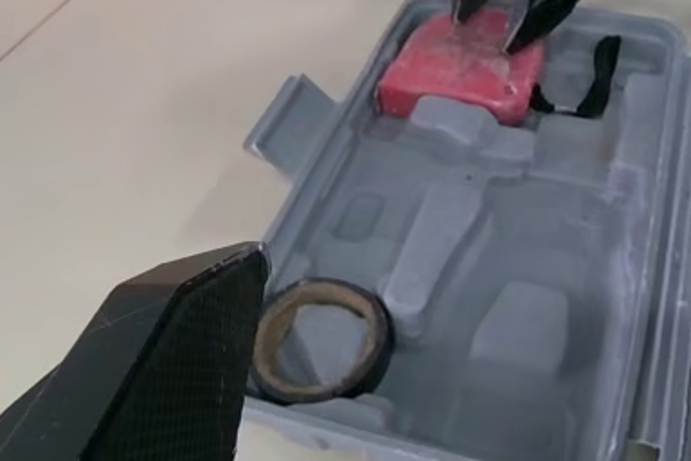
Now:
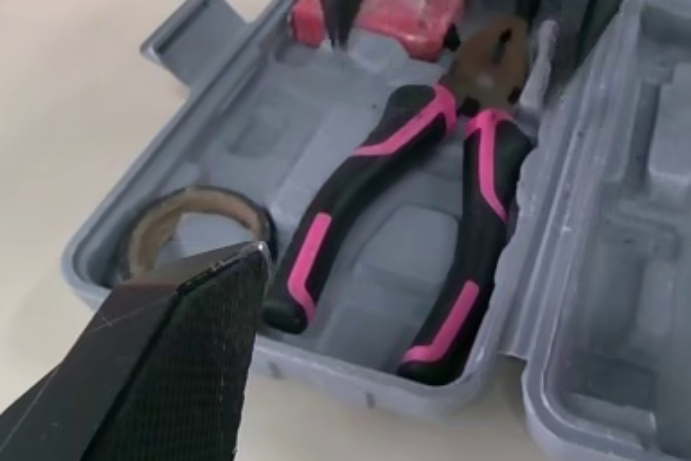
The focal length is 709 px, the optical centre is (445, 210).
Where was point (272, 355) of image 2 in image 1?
[409, 457]
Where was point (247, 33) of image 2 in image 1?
[339, 113]
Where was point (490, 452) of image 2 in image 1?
out of view
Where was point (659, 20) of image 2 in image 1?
out of view
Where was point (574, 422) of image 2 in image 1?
out of view
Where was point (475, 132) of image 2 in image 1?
moved
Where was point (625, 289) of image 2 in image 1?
out of view
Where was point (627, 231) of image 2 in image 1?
out of view
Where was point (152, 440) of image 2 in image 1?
on the gripper
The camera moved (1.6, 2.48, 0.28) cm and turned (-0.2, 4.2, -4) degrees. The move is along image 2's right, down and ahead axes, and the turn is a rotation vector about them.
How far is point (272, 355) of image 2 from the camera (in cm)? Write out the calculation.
Match in image 1: (409, 457)
Lens distortion: small
With the camera's turn undone = (409, 457) rotated by (0.2, -4.2, 4) degrees = (339, 451)
Parallax in y = 451 − 355 = 96 px
Pixels from centre = 451 − 210 = 241 px
Depth = (focal length × move down − pixels from centre × move ahead) / parallax = (709 × 2.48 − 241 × 0.28) / 96 = (1758.32 − 67.48) / 96 = 1690.84 / 96 = 17.6 cm
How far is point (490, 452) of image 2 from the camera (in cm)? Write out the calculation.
Match in image 1: out of view, so can't triangulate
Estimated depth ≈ 17.7 cm
